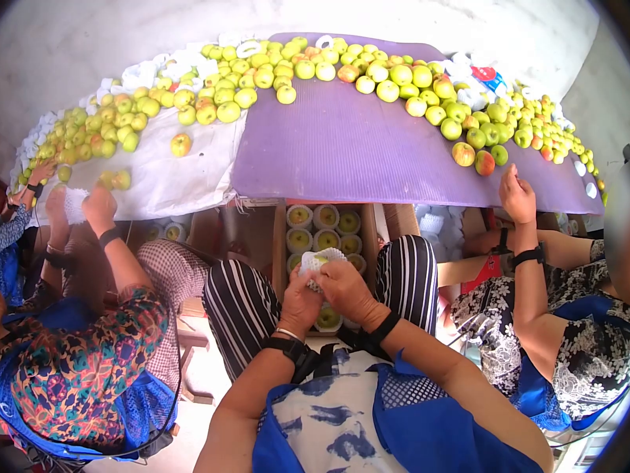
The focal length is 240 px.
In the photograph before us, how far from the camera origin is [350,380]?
30.6 cm

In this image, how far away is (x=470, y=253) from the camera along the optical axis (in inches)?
27.88

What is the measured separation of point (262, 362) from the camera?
339 mm

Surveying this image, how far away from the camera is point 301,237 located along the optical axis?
744mm

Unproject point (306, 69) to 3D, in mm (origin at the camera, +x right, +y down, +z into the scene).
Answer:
(-17, -516, 622)

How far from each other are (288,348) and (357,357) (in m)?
0.13

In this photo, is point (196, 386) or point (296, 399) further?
point (196, 386)

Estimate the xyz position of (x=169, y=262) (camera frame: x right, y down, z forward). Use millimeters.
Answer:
(-293, 54, 424)

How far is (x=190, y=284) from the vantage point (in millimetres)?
507

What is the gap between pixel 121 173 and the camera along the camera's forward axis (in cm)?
48.9

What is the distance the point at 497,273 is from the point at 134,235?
133.8 centimetres

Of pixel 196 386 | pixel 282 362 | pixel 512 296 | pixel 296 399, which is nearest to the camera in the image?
pixel 296 399

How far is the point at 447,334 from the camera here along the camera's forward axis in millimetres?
768

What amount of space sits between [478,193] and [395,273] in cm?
32.5

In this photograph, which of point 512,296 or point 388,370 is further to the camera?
point 512,296

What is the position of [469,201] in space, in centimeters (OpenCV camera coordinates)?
(38.3, -8.4, 50.6)

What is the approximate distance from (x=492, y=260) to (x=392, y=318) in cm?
54.6

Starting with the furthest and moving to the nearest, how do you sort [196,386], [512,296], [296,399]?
1. [196,386]
2. [512,296]
3. [296,399]

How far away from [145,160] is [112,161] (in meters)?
0.19

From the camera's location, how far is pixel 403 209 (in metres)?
0.73

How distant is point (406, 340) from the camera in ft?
1.12

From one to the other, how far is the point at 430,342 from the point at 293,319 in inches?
9.33

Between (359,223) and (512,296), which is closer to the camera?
(512,296)
